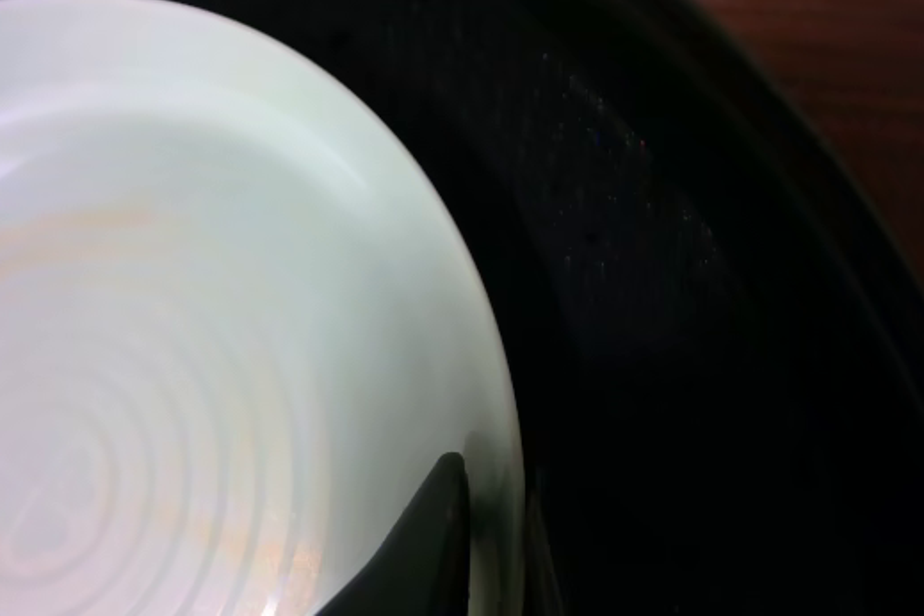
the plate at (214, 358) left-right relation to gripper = left
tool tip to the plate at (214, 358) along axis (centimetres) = 2
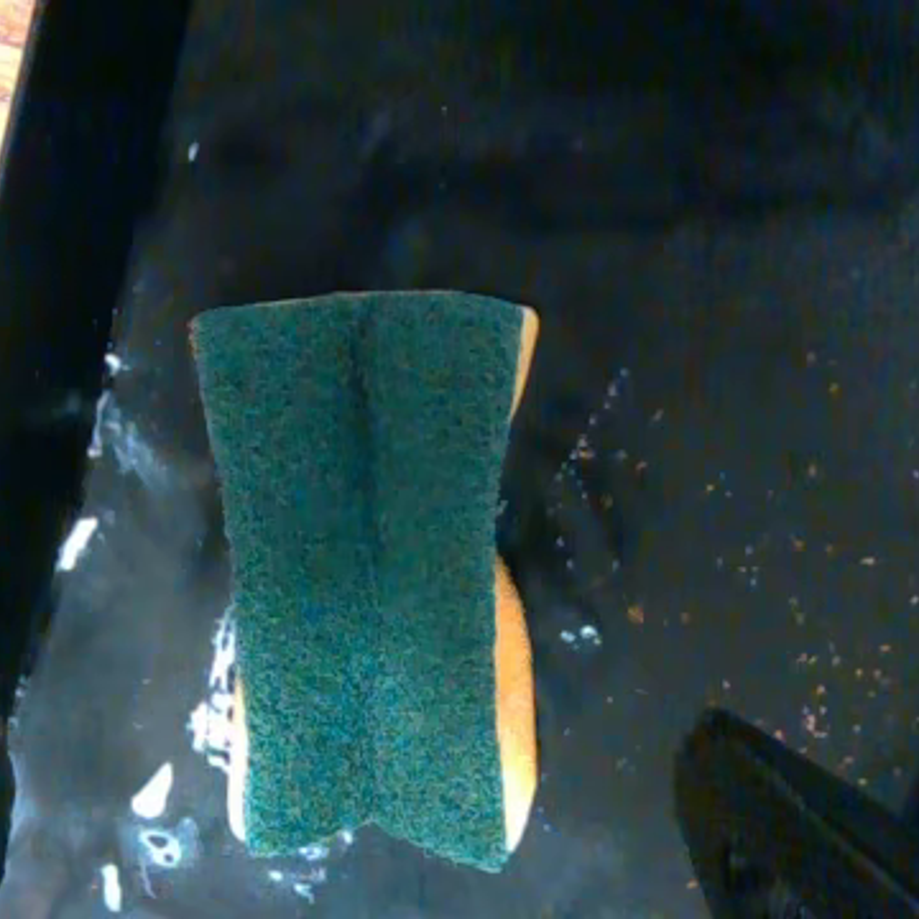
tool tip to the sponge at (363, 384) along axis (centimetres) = 6
